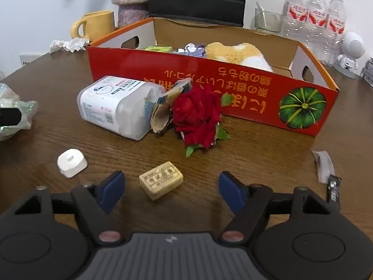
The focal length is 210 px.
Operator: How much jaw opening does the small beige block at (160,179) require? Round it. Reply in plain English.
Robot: That'd be about 3 cm.
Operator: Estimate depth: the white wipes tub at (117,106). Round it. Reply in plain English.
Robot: Roughly 20 cm.
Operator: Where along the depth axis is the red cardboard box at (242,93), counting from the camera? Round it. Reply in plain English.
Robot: It's about 23 cm away.
